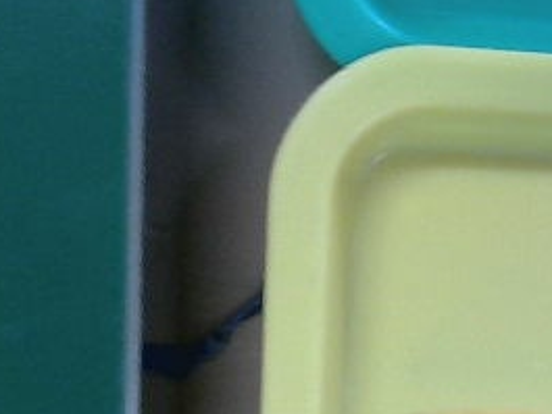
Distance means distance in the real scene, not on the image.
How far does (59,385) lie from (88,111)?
5.2 centimetres

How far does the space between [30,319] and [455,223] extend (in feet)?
0.387

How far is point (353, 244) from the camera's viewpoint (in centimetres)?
25.2

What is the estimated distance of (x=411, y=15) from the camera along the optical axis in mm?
252

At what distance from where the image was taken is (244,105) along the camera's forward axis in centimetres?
25.6

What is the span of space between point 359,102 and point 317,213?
28 mm

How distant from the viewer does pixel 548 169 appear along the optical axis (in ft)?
0.842

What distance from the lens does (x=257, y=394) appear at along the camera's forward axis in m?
0.263

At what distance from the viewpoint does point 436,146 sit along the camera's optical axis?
0.248m

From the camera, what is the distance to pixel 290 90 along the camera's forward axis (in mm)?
256

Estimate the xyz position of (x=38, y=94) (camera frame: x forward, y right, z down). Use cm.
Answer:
(18.6, -4.2, -2.0)

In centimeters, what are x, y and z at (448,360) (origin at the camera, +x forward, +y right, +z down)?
(26.1, 4.7, 4.2)

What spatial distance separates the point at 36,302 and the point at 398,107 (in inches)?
3.64

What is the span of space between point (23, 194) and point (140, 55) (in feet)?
0.110

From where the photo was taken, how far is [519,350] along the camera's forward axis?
0.856ft

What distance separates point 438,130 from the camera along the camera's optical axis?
0.239 meters

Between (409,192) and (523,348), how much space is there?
0.055 m

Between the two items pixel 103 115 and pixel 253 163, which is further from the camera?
pixel 253 163

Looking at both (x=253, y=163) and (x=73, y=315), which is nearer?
(x=73, y=315)

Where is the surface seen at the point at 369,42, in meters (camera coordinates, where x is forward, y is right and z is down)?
(0.229, 0.022, -0.038)
